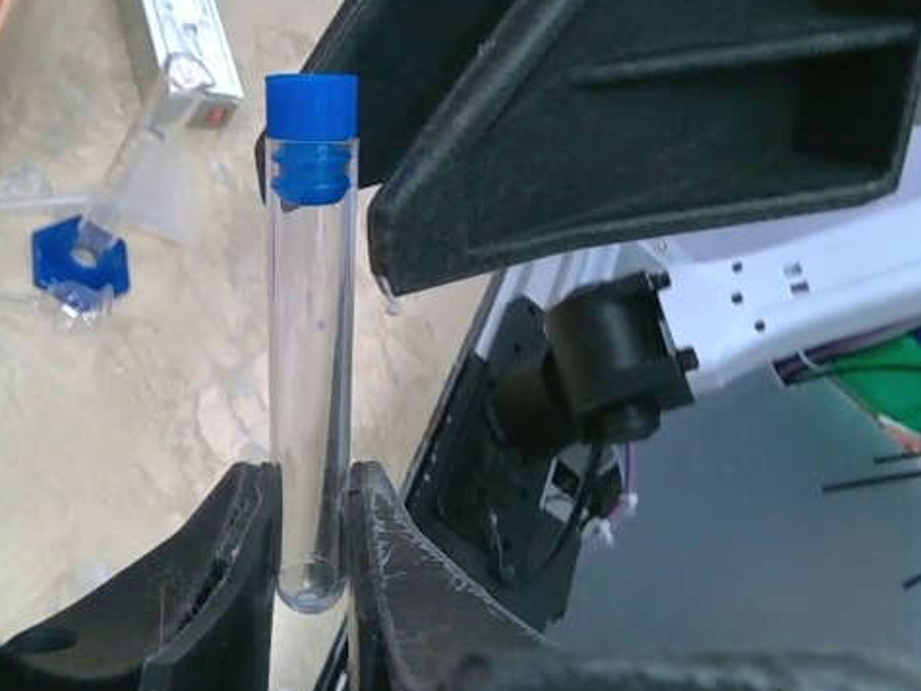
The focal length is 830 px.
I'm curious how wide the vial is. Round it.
0.01m
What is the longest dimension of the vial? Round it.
0.08m
